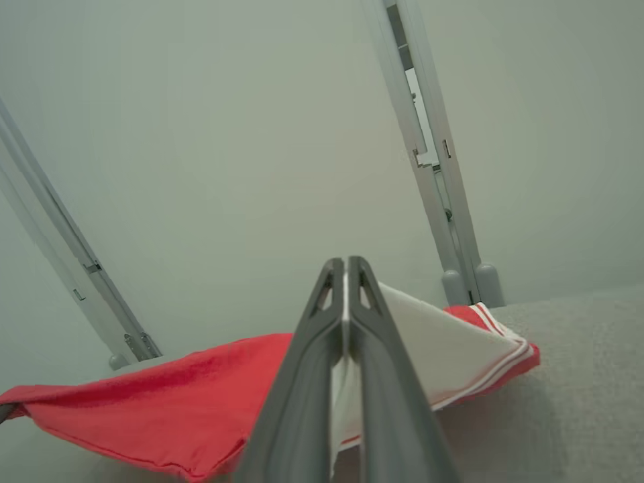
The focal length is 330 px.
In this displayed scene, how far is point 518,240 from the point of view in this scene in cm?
60.9

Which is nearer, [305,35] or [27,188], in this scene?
[305,35]

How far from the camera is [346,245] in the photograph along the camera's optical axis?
731 millimetres

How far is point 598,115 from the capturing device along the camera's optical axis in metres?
0.492

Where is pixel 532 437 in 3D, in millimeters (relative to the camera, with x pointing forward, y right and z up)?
(198, 132, -122)

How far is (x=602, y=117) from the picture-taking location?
0.490 metres

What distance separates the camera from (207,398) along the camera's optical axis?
0.297 metres

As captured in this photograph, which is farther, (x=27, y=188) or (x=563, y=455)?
(x=27, y=188)

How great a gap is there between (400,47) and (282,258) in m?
0.502

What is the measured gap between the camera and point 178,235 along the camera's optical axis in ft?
2.887

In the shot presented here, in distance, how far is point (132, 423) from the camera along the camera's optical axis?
0.887 ft

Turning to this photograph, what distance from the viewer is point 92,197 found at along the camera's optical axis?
928 mm

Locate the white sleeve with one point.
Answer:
[436,335]

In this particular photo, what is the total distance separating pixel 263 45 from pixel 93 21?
0.422m

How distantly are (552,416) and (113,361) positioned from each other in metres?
1.076

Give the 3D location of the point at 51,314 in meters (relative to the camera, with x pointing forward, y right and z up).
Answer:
(0.840, -0.684, -0.186)

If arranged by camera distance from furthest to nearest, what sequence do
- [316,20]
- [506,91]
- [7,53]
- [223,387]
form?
[7,53] → [316,20] → [506,91] → [223,387]

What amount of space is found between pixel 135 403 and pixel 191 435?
0.072 meters
